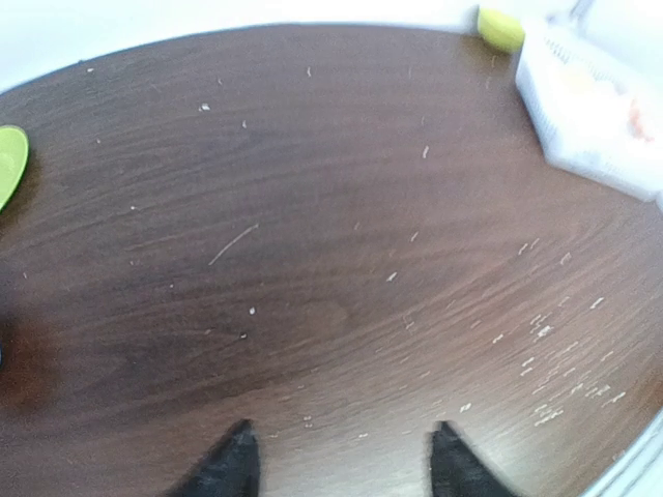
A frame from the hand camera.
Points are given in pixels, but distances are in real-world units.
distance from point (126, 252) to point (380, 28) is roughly 19.3 in
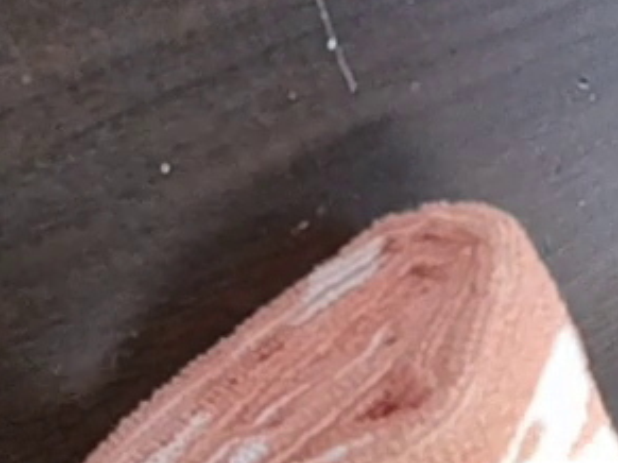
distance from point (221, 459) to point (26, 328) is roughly 1.2 in
